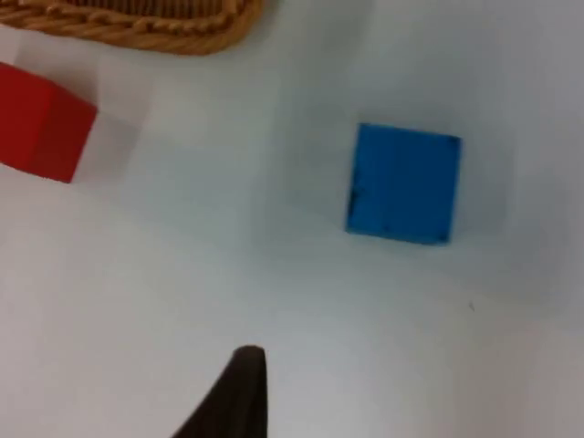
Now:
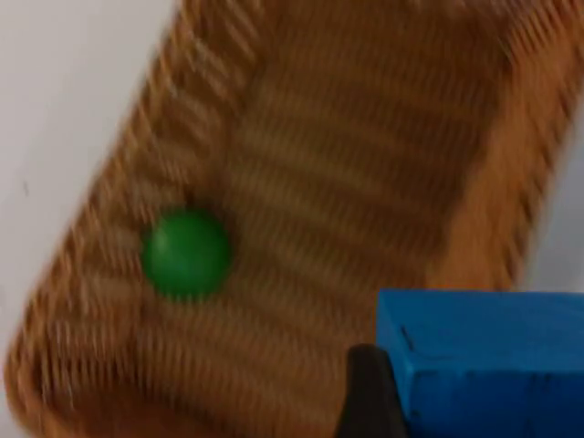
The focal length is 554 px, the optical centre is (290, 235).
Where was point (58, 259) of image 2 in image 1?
out of view
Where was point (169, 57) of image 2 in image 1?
out of view
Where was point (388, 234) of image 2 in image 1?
out of view
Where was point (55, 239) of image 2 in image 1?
out of view
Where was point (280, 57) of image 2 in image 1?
out of view
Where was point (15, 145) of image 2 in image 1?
out of view
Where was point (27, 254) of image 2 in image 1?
out of view
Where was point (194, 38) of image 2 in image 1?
out of view
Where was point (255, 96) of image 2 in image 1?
out of view
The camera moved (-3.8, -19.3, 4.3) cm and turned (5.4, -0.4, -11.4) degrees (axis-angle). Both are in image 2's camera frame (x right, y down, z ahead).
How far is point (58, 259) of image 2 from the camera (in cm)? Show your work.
Match in image 1: out of view, so can't triangulate
Estimated depth ≈ 25.2 cm
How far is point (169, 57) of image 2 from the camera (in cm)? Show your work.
Match in image 1: out of view, so can't triangulate
Estimated depth ≈ 26.5 cm
